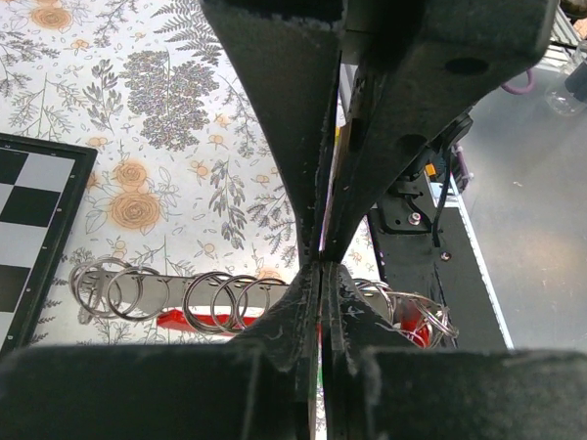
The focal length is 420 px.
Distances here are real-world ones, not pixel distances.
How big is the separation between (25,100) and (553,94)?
2.451ft

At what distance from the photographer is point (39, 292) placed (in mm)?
328

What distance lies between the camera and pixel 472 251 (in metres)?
0.463

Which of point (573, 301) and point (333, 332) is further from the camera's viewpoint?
point (573, 301)

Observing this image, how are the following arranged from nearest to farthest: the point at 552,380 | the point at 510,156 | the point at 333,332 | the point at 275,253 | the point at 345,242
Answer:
the point at 552,380 < the point at 333,332 < the point at 345,242 < the point at 275,253 < the point at 510,156

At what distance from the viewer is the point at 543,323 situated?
1.431 ft

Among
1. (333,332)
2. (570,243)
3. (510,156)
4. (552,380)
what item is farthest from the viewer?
(510,156)

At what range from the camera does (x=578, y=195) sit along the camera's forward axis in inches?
22.21

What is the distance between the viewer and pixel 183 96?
0.492m

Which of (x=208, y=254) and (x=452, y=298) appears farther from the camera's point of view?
(x=452, y=298)

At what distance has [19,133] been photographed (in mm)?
420

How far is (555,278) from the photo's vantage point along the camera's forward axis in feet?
1.552

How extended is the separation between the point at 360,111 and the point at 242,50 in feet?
0.134

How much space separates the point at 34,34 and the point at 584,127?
794 mm

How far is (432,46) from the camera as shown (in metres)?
0.061

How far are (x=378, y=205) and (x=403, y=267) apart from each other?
7.6 centimetres

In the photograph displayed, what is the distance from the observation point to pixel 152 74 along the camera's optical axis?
19.60 inches

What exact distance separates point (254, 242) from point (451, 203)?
248 millimetres

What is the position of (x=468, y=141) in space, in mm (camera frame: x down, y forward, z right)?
(-110, 566, 244)

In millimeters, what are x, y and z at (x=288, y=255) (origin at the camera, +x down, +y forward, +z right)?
(35, 414, -4)

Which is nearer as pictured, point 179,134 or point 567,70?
point 179,134

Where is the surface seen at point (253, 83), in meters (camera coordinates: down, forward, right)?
(-0.027, 0.083, -0.008)

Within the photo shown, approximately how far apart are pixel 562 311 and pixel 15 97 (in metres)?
0.623
